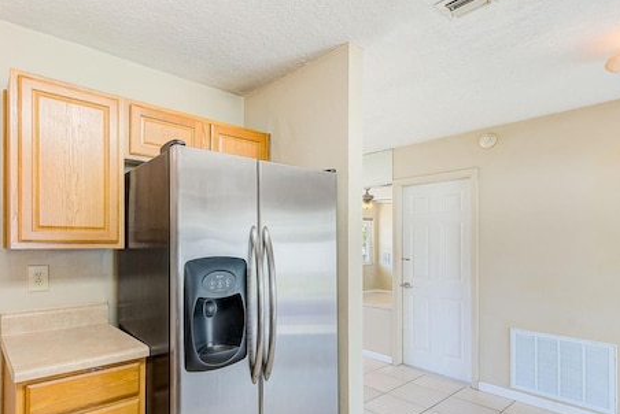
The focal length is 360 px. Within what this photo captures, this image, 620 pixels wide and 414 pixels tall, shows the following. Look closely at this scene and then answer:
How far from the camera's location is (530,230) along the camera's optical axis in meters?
3.32

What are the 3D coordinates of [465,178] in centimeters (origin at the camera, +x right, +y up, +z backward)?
(149, 25, -377)

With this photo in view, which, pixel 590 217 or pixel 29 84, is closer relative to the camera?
pixel 29 84

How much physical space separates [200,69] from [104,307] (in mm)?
1540

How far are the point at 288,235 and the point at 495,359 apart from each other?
2.75 meters

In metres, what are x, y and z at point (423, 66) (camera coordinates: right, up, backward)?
(0.67, 0.85, -2.41)

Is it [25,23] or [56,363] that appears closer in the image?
[56,363]

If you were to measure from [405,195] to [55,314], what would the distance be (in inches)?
137

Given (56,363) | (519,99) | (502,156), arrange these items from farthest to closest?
(502,156)
(519,99)
(56,363)

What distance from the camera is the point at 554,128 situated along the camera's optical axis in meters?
3.29

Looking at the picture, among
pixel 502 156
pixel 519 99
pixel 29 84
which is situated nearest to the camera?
pixel 29 84

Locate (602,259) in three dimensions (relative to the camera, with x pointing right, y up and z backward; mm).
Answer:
(2202, -426, -2983)

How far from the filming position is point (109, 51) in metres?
2.03

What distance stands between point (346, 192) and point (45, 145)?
147 centimetres

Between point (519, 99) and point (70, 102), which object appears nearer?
point (70, 102)

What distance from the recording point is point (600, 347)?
2.92 m

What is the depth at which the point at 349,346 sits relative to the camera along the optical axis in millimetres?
1944

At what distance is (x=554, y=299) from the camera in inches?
124

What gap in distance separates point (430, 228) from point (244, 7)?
9.72ft

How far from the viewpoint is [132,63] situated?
2.16 m

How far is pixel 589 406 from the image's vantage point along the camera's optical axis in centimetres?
293

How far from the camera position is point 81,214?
1.61 m

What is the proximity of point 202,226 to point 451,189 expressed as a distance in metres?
3.05
